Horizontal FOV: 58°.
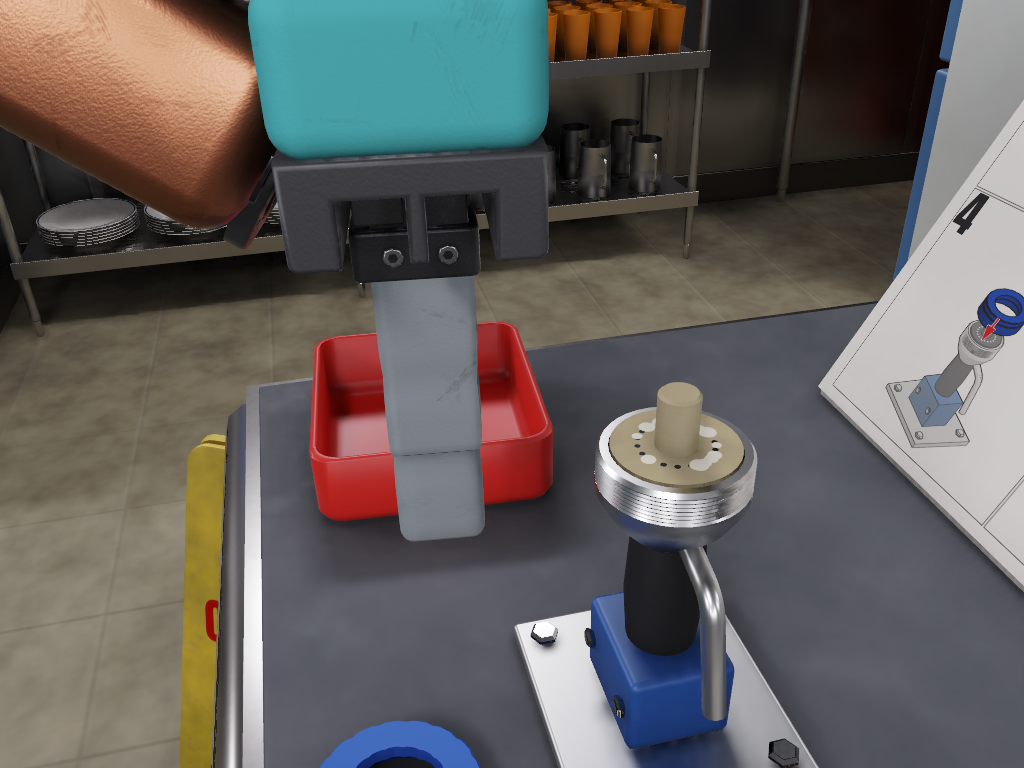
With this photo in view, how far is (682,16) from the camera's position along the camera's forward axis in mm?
2527

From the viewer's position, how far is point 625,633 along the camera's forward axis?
1.120 ft

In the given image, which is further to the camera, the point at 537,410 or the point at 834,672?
the point at 537,410

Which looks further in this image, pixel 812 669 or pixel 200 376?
pixel 200 376

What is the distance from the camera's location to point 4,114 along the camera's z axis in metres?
0.157

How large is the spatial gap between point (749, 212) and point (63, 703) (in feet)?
8.414

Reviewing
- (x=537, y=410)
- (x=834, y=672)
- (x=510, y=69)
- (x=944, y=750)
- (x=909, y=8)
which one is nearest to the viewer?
(x=510, y=69)

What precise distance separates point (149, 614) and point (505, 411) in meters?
1.285

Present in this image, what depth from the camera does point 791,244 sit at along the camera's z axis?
2.944 m

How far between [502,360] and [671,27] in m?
2.228

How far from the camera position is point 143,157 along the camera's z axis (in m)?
0.161

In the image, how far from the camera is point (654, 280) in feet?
8.964

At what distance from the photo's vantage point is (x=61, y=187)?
2.754 metres

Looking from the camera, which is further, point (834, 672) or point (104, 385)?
point (104, 385)

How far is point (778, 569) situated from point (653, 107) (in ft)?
9.332

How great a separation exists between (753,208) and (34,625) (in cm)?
255.2

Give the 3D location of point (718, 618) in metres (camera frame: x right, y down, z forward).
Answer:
(0.064, 0.073, 0.286)

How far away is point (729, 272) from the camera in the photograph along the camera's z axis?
109.05 inches

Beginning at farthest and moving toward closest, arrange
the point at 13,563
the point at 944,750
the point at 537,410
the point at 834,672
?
the point at 13,563, the point at 537,410, the point at 834,672, the point at 944,750

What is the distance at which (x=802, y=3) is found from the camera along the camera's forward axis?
2.937 m

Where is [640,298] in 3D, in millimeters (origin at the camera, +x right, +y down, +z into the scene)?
(365, -243, 2630)

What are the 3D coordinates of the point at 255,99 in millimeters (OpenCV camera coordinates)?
(-44, -49, 160)

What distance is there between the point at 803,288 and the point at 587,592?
2.415 metres
